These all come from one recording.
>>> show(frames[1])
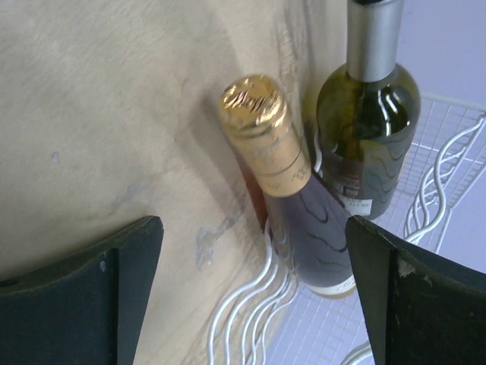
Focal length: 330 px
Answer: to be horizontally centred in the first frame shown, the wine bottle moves left.
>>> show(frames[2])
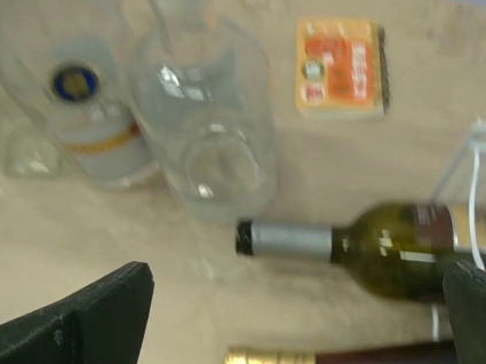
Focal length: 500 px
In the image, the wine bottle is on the right.
